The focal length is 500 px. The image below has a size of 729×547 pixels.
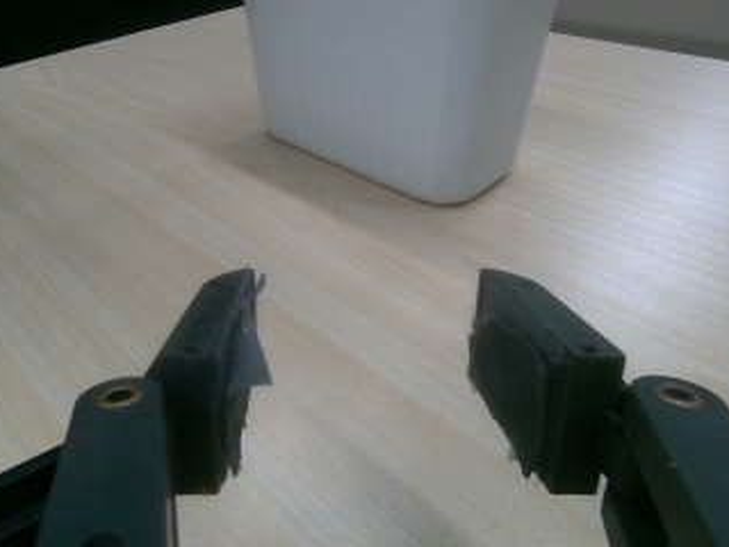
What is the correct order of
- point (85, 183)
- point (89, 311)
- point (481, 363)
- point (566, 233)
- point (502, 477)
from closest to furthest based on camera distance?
point (481, 363) < point (502, 477) < point (89, 311) < point (566, 233) < point (85, 183)

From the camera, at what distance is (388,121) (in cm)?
22.1

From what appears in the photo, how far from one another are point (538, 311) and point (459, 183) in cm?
14.8

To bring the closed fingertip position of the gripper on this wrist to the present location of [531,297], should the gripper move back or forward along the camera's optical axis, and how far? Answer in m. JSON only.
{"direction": "back", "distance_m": 0.023}

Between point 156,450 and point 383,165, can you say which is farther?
point 383,165

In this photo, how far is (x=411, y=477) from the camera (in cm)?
13.4

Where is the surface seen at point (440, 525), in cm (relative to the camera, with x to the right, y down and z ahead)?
(1.9, 6.3, 12.5)

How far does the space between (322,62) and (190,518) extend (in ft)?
0.635

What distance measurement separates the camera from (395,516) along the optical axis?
12.7 centimetres

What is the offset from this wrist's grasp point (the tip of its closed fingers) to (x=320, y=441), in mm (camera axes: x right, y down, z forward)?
(-12, 42, 29)

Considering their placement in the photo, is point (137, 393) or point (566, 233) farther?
point (566, 233)

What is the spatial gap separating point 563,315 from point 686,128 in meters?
0.286

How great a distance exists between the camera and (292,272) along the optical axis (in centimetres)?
19.8

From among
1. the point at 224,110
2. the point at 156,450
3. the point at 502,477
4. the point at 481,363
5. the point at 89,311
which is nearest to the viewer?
the point at 156,450

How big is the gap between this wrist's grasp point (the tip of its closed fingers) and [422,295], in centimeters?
8.0

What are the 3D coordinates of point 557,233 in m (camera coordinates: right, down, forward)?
(0.083, -0.017, 0.222)

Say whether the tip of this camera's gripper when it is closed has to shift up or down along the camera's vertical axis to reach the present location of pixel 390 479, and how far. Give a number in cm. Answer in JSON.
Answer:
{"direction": "down", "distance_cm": 4.9}

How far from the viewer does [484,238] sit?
0.218 metres

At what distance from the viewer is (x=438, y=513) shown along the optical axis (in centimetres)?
12.7

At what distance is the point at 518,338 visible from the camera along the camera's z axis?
0.084 metres

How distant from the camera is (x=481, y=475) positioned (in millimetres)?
136

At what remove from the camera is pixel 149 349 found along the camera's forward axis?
0.165 m

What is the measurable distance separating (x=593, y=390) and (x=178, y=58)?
1.426 feet

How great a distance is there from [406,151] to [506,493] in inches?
5.73

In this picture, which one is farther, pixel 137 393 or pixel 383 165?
pixel 383 165

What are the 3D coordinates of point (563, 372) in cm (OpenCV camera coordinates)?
(2.8, 1.4, 7.3)

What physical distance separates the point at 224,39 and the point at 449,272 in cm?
37.0
